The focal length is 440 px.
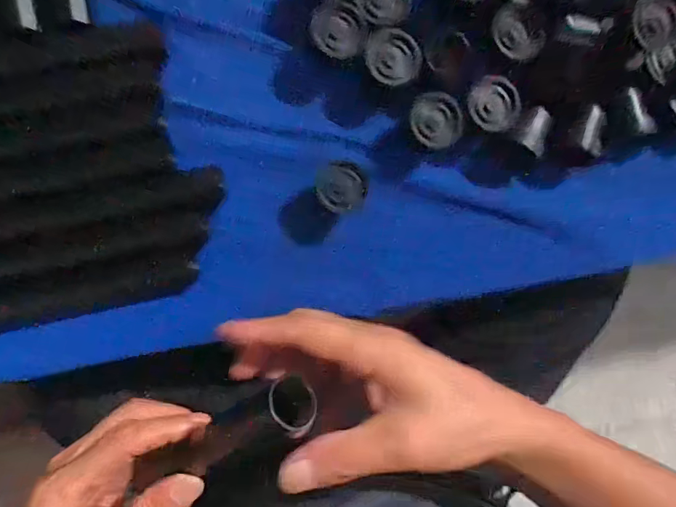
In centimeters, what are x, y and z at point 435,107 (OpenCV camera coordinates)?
(6.6, -9.9, 30.0)

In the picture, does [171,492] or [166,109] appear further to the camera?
[166,109]

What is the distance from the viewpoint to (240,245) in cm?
31.6

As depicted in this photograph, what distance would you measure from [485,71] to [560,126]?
66 millimetres

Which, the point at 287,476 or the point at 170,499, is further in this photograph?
the point at 170,499

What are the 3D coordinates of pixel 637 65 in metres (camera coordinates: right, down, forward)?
(0.207, -0.131, 0.307)

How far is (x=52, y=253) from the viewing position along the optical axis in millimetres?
299

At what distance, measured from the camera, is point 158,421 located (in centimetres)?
25.4

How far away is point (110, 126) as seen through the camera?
0.979 feet

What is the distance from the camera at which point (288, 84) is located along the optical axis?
312 millimetres

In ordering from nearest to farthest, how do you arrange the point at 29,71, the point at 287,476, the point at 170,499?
1. the point at 287,476
2. the point at 170,499
3. the point at 29,71

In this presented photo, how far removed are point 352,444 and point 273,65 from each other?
0.25 m

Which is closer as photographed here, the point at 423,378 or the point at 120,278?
the point at 423,378

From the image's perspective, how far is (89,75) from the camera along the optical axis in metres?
0.29

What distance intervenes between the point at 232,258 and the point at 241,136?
8.7 centimetres

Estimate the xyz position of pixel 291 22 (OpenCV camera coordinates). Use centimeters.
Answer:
(-3.2, -16.0, 30.5)

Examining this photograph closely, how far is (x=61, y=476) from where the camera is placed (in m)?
0.23

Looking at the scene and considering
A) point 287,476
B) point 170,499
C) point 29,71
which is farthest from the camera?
point 29,71

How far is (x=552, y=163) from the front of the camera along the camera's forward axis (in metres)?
0.32

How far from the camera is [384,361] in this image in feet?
0.73

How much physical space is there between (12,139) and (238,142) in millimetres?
144

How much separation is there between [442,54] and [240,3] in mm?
143

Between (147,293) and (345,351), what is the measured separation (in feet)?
0.54
